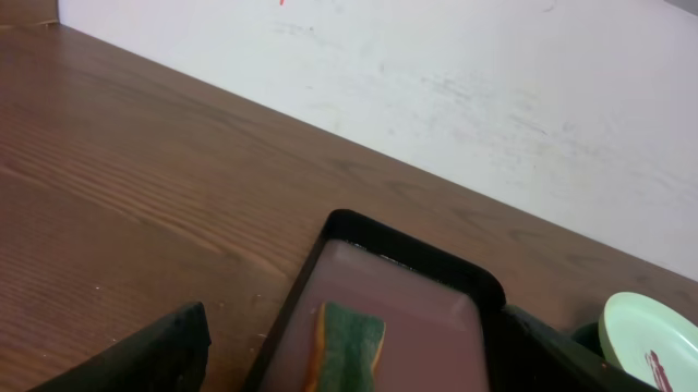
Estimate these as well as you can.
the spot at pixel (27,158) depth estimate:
32 cm
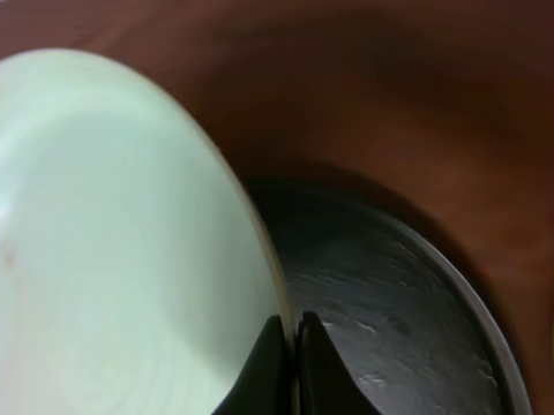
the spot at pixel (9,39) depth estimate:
39 cm
